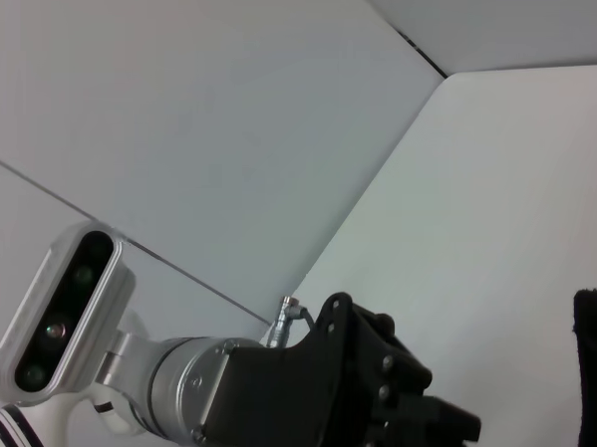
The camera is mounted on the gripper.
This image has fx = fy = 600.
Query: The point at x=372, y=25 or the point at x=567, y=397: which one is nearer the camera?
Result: point at x=567, y=397
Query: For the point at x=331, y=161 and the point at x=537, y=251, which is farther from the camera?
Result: point at x=331, y=161
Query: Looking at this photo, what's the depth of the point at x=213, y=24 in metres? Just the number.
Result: 0.696
